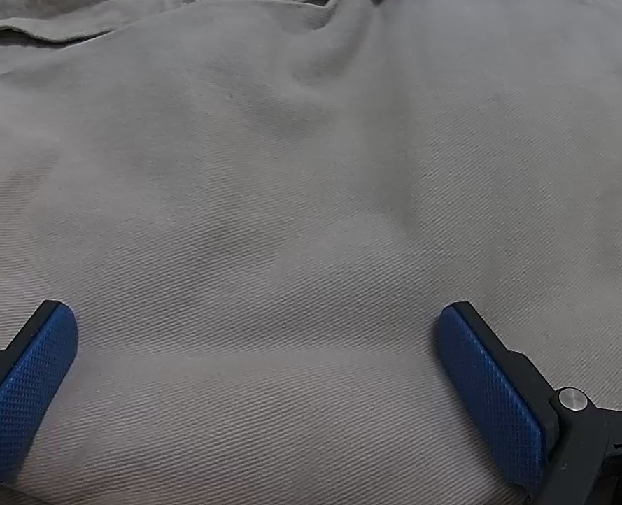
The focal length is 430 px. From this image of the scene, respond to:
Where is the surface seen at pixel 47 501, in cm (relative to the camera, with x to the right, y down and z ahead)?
(-5.5, 5.9, 7.2)

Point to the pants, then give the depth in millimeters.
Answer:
[259, 156], 127 millimeters

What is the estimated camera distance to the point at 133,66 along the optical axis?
14.4cm

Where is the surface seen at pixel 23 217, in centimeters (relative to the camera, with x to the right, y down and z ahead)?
(-8.6, -0.8, 11.0)

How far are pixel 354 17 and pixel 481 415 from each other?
0.146m

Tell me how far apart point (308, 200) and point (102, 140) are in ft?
0.238

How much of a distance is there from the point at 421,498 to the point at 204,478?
0.140 feet

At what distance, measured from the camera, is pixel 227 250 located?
114mm

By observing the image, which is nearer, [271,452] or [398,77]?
[271,452]

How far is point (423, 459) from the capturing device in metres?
0.080

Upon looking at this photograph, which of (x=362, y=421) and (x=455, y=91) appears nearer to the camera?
(x=362, y=421)

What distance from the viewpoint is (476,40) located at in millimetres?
145

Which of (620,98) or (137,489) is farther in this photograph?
(620,98)

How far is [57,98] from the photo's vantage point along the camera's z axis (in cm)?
13.7

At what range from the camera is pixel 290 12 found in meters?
0.153

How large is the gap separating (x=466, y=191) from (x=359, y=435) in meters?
0.071

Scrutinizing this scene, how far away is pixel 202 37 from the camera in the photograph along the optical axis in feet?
0.488

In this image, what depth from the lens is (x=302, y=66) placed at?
0.468ft
